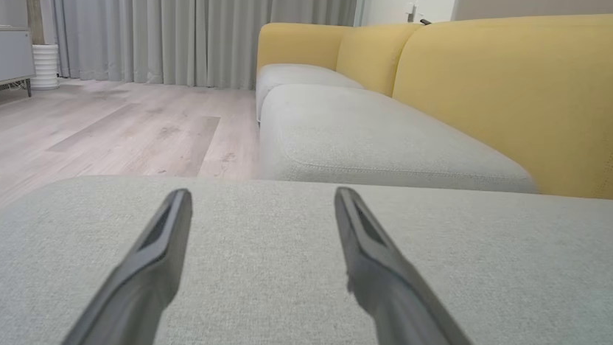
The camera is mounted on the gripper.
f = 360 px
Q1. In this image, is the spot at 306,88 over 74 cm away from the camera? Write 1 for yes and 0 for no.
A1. 1

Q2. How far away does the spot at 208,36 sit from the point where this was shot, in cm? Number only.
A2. 344.4

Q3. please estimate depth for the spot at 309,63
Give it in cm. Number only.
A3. 287.4

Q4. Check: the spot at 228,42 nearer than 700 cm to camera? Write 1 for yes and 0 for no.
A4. 1

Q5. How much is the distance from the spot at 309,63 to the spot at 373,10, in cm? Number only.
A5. 71.0

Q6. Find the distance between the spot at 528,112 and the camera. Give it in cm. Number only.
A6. 90.8

